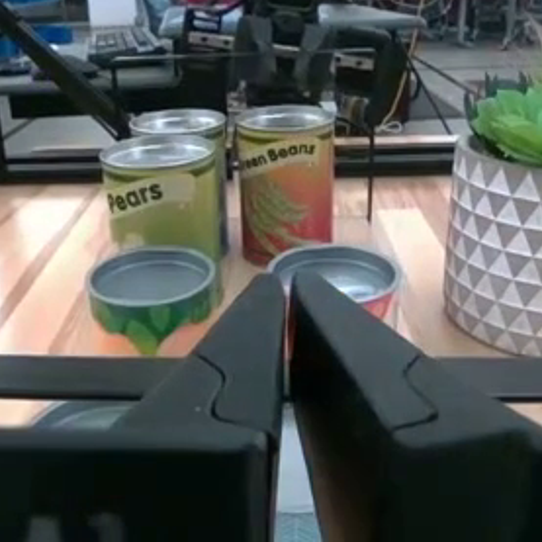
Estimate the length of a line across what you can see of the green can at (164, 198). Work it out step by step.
Real span ≈ 6.6 cm
Edges: (107, 201), (217, 197)
Span in the image = sqrt((217 - 107)^2 + (201 - 197)^2) = 110 px
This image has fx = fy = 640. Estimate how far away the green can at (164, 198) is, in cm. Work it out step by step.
Depth = focal length * real span / span in the image = 640 * 6.6 / 110 = 38.4 cm
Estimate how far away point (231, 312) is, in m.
0.089
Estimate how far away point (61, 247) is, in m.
0.649
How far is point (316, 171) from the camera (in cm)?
43.1
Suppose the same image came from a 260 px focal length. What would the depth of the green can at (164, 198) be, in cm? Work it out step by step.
Depth = focal length * real span / span in the image = 260 * 6.6 / 110 = 15.6 cm
